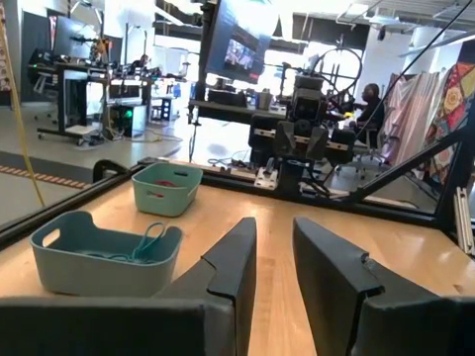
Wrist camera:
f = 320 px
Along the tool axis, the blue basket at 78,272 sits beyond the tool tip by 17.6 centimeters.
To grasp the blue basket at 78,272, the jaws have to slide left.
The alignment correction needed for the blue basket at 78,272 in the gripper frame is 18.0 centimeters left and 14.2 centimeters down.
